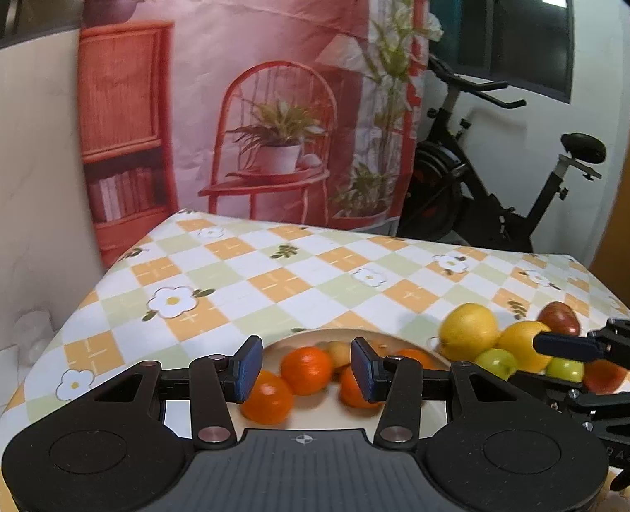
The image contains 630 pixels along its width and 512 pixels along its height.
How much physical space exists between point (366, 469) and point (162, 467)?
39mm

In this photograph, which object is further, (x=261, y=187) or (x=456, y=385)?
(x=261, y=187)

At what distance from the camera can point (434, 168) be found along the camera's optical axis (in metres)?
1.31

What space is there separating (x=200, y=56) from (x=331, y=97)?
0.44 m

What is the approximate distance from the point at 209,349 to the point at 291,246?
0.22m

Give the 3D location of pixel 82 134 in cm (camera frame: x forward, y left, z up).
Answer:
(47.8, 48.3, 26.4)

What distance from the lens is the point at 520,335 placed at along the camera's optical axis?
0.24m

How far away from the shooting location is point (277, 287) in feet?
1.16

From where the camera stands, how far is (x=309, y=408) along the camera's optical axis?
0.686 feet

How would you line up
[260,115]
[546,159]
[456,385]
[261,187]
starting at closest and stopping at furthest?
[456,385] → [260,115] → [261,187] → [546,159]

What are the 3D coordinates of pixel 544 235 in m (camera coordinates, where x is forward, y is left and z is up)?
(1.212, -1.125, 0.116)

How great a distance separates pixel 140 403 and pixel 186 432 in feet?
0.49

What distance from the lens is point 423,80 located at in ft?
3.69

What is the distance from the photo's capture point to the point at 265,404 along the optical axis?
7.11 inches

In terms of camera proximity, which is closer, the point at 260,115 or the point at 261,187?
the point at 260,115

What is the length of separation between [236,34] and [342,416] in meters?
0.80

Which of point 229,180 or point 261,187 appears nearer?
point 229,180

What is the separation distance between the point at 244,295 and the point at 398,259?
0.763 feet

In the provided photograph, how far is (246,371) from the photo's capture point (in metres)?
0.11

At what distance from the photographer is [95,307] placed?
0.28 m

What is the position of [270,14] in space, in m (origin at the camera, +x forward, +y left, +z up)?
(0.620, 0.109, 0.631)

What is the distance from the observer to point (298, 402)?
0.21 meters

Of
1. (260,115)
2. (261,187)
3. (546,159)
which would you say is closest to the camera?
(260,115)
